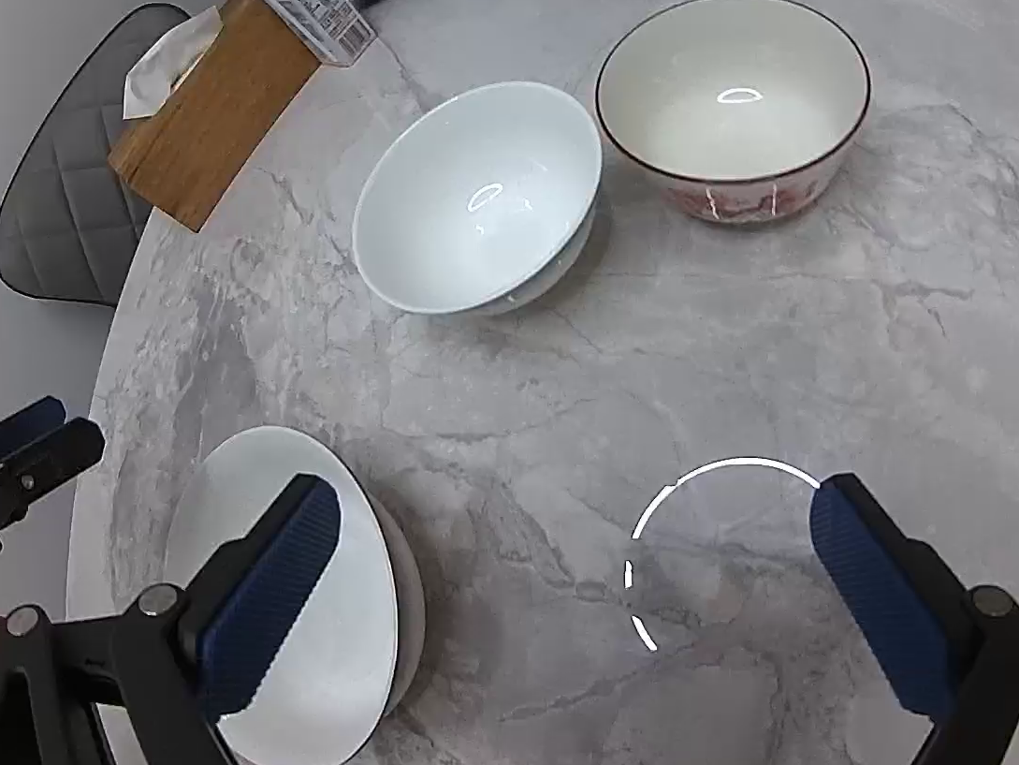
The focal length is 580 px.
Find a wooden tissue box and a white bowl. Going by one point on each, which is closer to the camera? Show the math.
Wooden tissue box: at (178, 156), depth ≈ 37.9 cm
White bowl: at (474, 199), depth ≈ 28.7 cm
Comparison: 28.7 < 37.9
Answer: white bowl
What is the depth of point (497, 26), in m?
0.377
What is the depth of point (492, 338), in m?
0.273
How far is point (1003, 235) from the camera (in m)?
0.203
